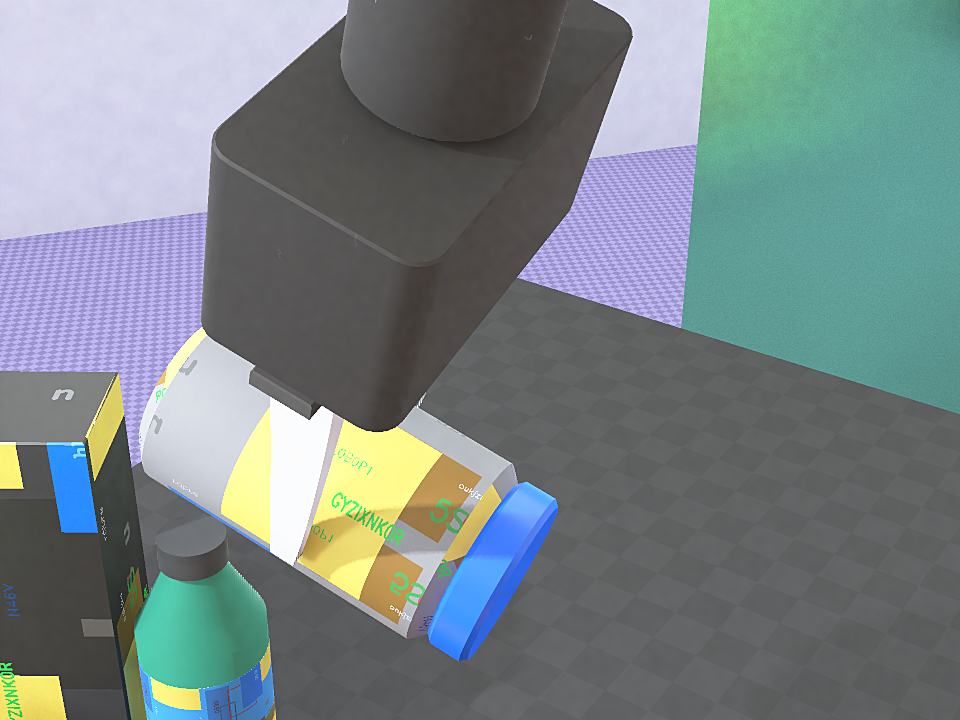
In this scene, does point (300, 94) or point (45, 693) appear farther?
point (45, 693)

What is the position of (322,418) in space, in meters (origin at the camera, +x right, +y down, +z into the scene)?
(-0.041, 0.015, 0.360)

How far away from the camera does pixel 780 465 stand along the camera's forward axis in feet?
2.988

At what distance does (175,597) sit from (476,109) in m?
0.352

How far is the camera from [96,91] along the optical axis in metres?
3.062

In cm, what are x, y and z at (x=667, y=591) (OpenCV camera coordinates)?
(10.8, 13.3, 79.6)

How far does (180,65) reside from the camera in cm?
310.4

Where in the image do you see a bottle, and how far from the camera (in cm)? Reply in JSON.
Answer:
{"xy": [202, 631], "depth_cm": 58.9}

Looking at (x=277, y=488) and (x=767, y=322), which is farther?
(x=767, y=322)

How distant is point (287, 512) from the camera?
0.410 m

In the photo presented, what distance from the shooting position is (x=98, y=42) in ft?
9.892

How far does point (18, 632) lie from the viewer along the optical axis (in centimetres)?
59.9

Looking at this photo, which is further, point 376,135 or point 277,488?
point 277,488

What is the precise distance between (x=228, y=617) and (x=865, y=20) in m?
1.124

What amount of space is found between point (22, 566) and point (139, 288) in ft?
7.927

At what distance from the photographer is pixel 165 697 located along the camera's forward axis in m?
0.602

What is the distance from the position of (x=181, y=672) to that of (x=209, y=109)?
2.724 m

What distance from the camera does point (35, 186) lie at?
3110 mm
